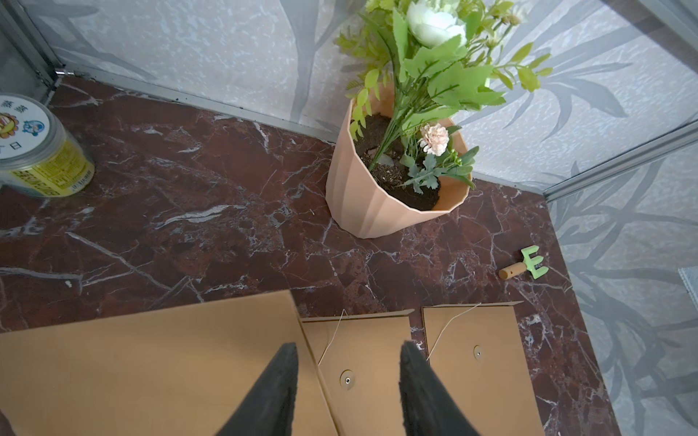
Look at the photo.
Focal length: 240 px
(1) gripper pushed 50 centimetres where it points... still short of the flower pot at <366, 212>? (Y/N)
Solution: N.
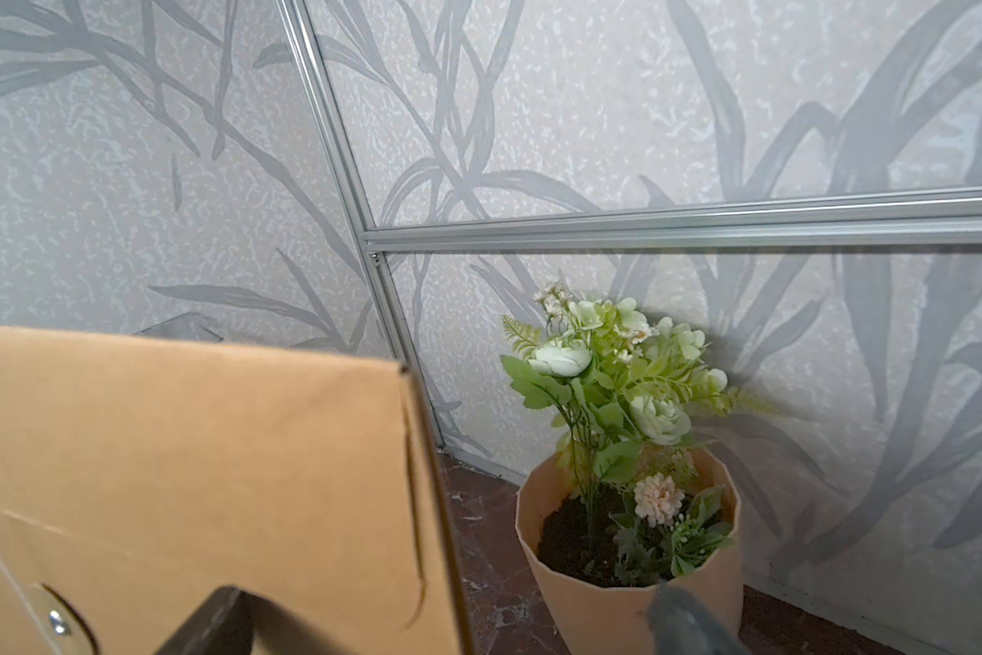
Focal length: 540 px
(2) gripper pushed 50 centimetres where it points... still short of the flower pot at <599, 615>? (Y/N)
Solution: N.
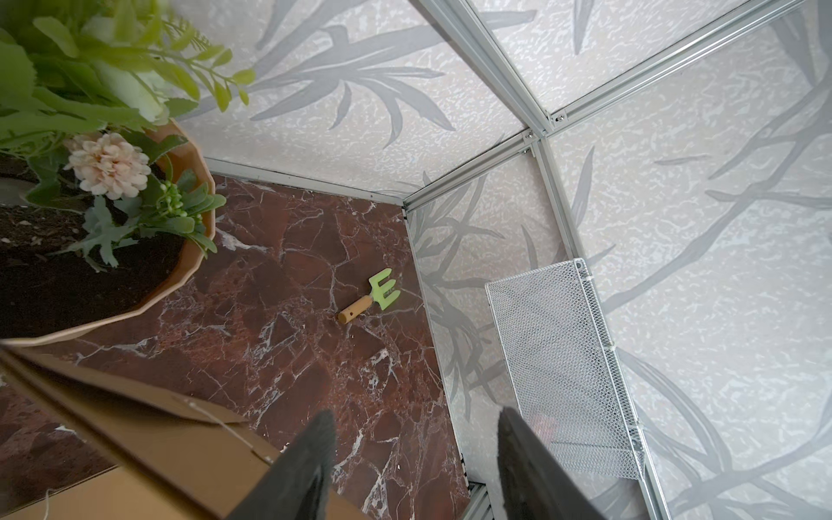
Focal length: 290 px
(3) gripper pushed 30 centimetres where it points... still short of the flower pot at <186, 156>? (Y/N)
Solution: N.
